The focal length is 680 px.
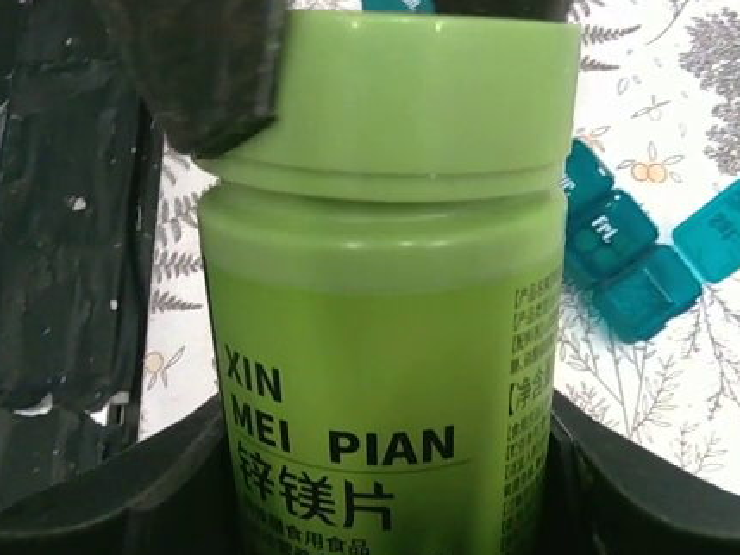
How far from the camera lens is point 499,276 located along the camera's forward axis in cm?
7.6

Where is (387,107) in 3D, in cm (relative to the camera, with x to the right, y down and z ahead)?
(0.2, -1.6, 6.6)

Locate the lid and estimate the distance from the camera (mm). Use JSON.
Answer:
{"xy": [395, 97], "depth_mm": 66}

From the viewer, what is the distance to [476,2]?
0.103 metres

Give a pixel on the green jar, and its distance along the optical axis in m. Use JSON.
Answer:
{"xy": [382, 390], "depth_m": 0.077}

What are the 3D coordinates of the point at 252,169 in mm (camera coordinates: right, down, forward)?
(-12, -11, 73)

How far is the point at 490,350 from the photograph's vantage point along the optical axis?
3.09 inches

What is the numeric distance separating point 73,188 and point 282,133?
11.07 inches

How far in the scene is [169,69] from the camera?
0.220 ft

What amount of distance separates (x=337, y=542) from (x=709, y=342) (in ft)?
0.825

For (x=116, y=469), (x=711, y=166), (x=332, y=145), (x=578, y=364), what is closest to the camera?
(x=332, y=145)

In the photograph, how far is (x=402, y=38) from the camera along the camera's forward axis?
6.5 cm

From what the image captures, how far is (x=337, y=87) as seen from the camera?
66 millimetres

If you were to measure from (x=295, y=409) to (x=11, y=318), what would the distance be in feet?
0.865

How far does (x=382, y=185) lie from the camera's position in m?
0.069

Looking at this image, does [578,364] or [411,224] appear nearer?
[411,224]

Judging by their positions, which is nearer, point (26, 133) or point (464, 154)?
point (464, 154)

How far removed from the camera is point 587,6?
0.340 m

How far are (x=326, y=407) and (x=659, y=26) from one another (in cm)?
32.9
